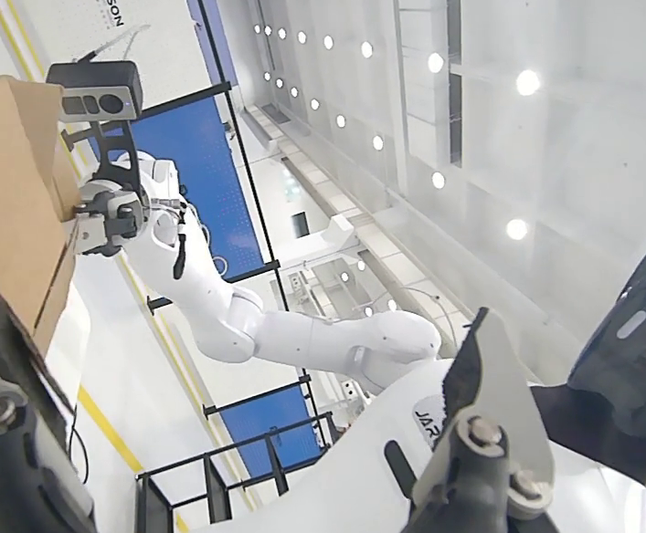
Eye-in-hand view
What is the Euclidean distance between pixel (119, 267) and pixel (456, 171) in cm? Somewhere around 375 cm.
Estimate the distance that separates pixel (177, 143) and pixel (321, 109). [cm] It comes to 428 cm.
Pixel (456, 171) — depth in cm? Roughly 516 cm.
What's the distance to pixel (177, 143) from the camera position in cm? Close to 288 cm.
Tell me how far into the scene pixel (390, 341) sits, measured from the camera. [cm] It's 69 cm away.
